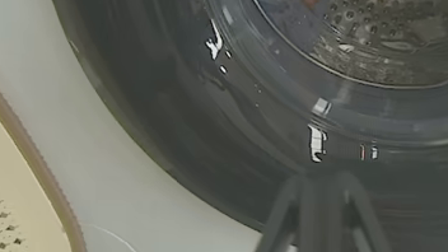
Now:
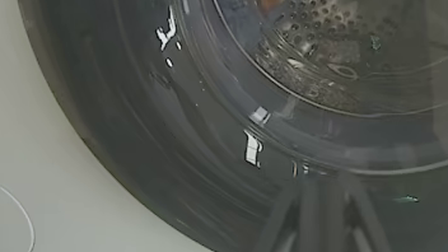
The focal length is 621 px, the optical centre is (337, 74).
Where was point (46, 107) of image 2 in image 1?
[128, 145]
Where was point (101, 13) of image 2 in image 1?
[152, 44]
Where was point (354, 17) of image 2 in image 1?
out of view
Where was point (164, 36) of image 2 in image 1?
[214, 46]
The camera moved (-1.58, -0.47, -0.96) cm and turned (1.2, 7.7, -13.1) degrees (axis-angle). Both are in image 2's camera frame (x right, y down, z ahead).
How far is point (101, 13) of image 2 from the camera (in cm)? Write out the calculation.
Same point in image 1: (152, 44)
Lens distortion: small
Without the rotation = (152, 44) rotated by (-1.2, -7.7, 13.1) degrees = (69, 3)
Shift in x = 69 − 101 = -32 px
Pixels from centre = 69 − 337 = -268 px
Depth = (focal length × move right − pixels from centre × move ahead) / shift = (621 × (-1.58) − (-268) × (-0.96)) / (-32) = (-981.18 − 257.28) / (-32) = -1238.46 / (-32) = 38.7 cm
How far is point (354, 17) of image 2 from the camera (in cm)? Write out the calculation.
Same point in image 1: out of view, so can't triangulate
Estimated depth ≈ 46.3 cm
